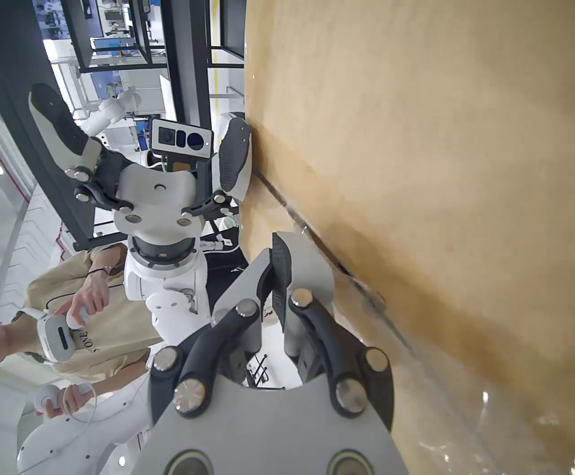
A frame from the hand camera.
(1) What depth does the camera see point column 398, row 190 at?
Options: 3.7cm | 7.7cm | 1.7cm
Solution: 7.7cm
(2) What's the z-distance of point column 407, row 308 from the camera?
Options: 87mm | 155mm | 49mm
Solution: 87mm
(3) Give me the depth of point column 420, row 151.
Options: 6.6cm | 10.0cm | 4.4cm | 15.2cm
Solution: 6.6cm
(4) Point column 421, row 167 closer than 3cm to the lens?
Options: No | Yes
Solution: No
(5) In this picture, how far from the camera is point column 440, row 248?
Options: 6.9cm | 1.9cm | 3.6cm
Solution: 6.9cm
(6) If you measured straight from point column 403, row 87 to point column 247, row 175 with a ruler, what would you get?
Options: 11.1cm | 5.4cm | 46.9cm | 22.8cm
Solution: 11.1cm
